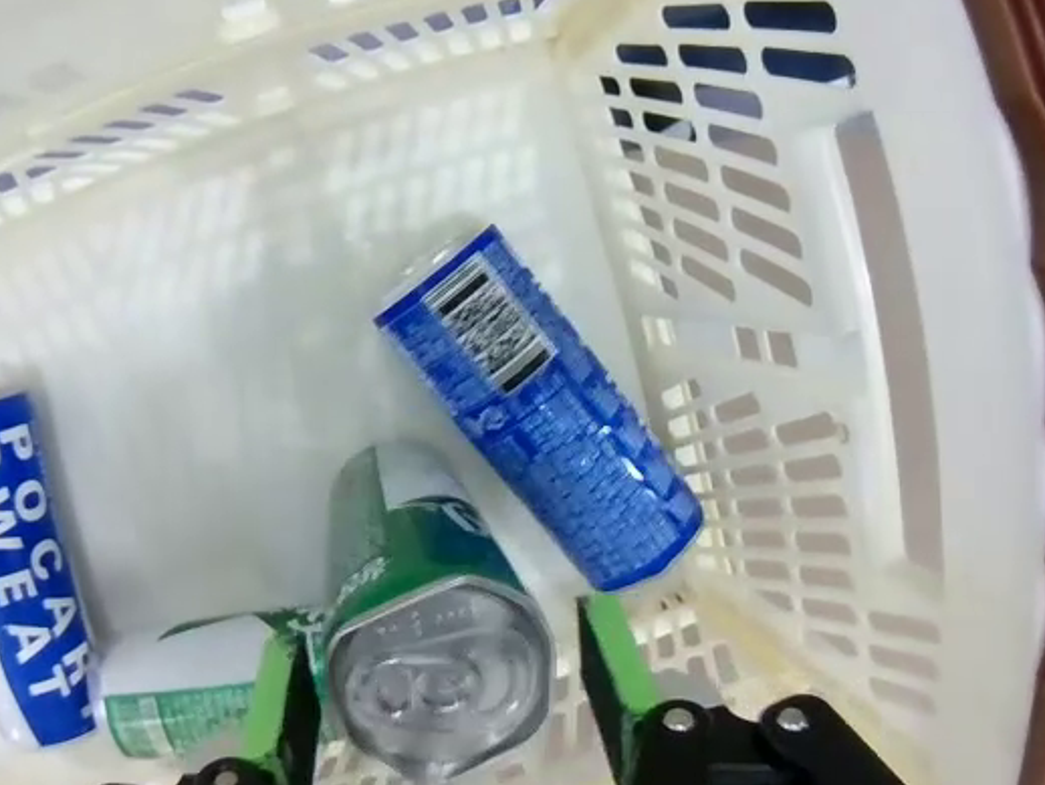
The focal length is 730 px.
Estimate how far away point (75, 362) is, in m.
0.25
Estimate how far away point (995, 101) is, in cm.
8.1
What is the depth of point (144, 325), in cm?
25.1
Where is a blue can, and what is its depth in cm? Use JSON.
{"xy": [531, 396], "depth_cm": 22.8}
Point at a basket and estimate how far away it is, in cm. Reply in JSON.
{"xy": [118, 168], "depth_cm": 22.4}
